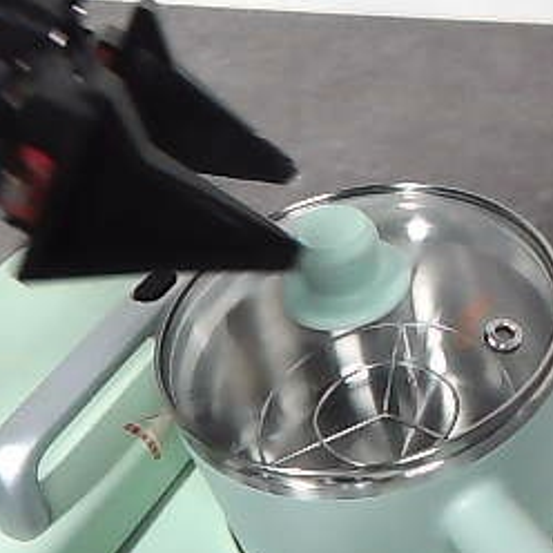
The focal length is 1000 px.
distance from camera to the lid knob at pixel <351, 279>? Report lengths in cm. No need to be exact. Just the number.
36
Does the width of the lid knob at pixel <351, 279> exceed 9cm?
no
